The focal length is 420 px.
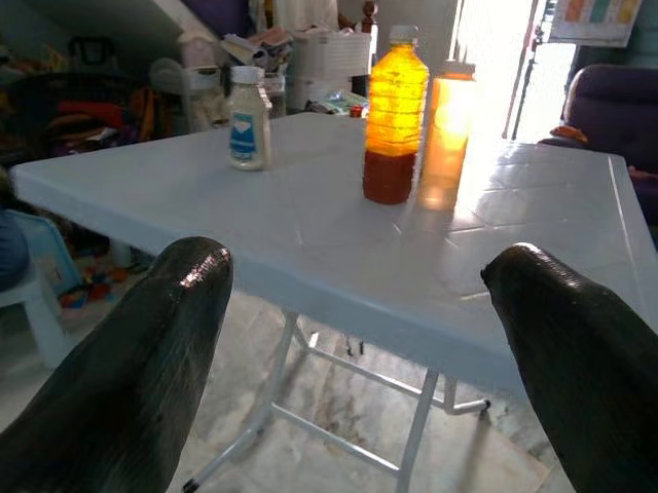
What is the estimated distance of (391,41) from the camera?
0.465m

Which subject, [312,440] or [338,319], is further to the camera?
[312,440]

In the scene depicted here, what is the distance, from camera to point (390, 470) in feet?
2.983

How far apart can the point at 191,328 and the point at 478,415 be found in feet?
4.115

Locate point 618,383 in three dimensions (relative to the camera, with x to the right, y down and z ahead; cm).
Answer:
(4.4, 2.2, 6.3)

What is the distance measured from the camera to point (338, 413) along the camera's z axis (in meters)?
1.144

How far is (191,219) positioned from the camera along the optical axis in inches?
17.32

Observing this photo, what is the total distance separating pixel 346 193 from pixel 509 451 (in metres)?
0.903

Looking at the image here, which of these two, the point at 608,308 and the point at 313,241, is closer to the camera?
the point at 608,308

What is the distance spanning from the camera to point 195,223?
429 mm

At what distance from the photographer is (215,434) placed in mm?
1058

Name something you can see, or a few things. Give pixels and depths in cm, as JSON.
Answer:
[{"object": "table", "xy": [339, 267], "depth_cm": 36.3}]

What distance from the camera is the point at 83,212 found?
474 millimetres

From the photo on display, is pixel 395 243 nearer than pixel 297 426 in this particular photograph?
Yes

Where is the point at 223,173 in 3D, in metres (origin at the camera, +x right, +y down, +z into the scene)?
(-0.150, -0.096, 0.594)

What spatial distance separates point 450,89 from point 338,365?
916 mm

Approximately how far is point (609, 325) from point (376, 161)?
0.437 m

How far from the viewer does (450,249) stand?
1.342 ft
